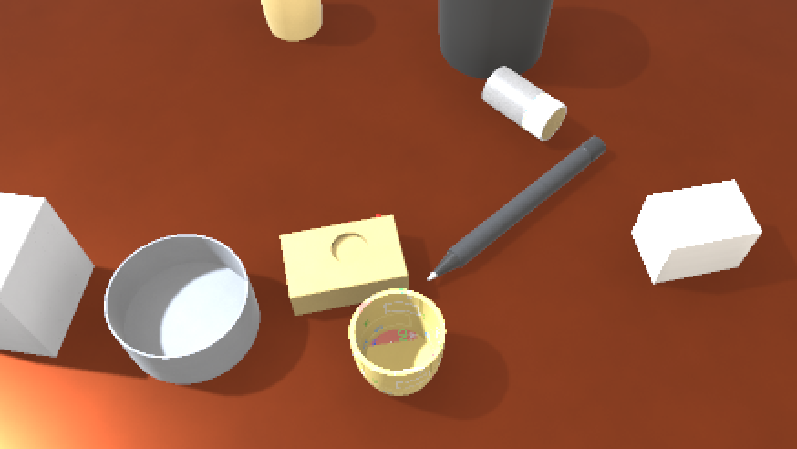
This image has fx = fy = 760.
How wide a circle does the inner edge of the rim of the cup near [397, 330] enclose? about 4 centimetres
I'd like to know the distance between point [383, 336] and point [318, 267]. about 5 centimetres
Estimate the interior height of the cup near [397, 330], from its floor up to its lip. about 3 centimetres
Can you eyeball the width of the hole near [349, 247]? about 2 centimetres
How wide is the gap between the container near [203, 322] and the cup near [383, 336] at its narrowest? about 6 centimetres
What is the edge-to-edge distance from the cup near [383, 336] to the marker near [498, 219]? about 3 centimetres
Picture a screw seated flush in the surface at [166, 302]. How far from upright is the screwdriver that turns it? about 0 deg
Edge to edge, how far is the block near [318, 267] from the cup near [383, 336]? about 2 centimetres
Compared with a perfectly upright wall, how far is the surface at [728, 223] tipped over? about 90 deg
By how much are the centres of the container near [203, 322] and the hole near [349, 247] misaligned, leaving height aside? about 10 centimetres
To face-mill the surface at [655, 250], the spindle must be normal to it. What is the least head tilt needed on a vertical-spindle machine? about 90 deg
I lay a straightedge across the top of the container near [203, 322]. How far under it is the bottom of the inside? about 3 centimetres
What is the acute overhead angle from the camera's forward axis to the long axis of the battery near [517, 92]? about 43 deg
